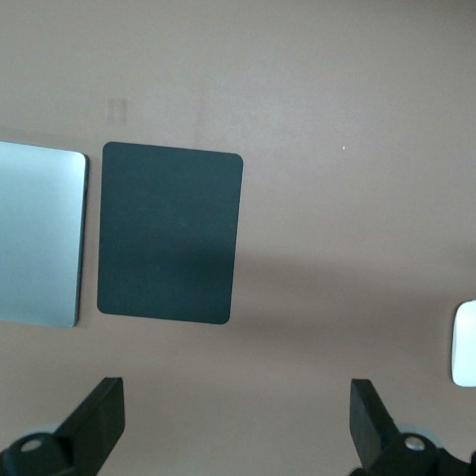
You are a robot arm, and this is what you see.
1. Relative to the gripper, where exactly is the closed silver laptop: left/right, above/below, ahead/behind?
left 11.3 inches; up 1.6 inches; forward 11.2 inches
